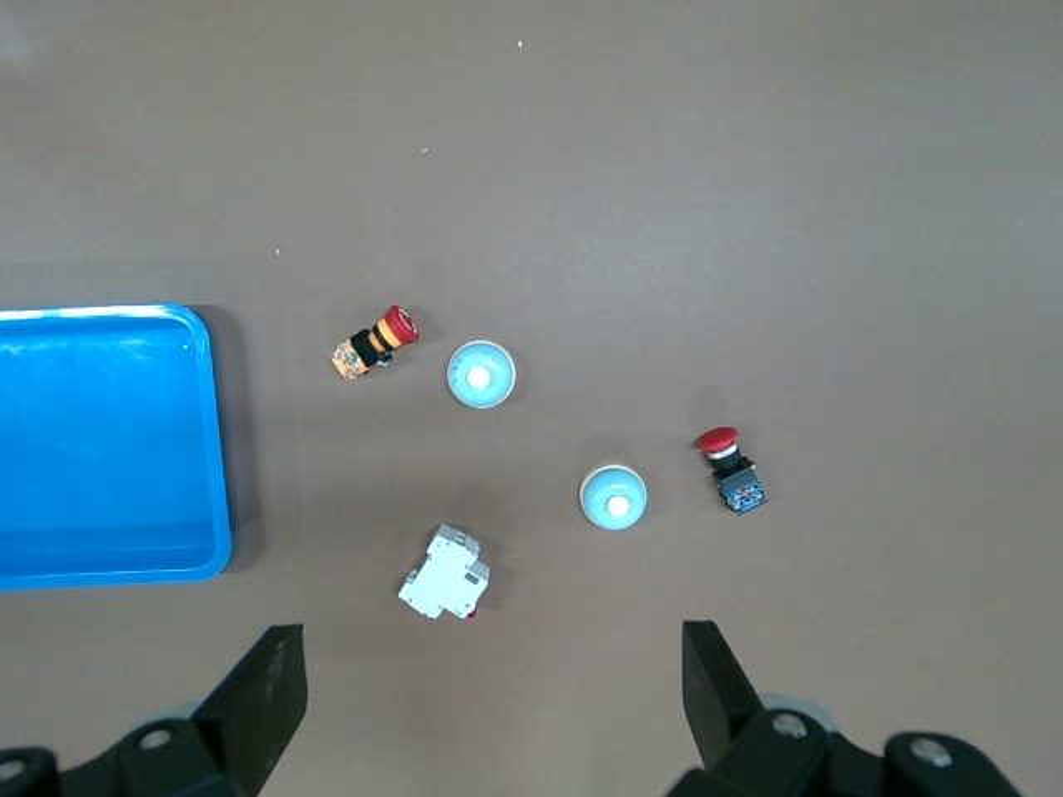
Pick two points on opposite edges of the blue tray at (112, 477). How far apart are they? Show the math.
Actual size ≈ 26.0 cm
Edges: (105, 308), (116, 584)
Size in pixels = sqrt((116 - 105)^2 + (584 - 308)^2) = 276 px
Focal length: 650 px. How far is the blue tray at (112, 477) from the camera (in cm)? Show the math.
Depth = focal length * actual size / size in pixels = 650 * 26.0 / 276 = 61.2 cm
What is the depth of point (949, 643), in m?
0.646
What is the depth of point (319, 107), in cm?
58.1
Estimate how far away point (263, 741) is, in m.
0.126
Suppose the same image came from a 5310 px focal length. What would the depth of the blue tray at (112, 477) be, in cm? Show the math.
Depth = focal length * actual size / size in pixels = 5310 * 26.0 / 276 = 500.2 cm
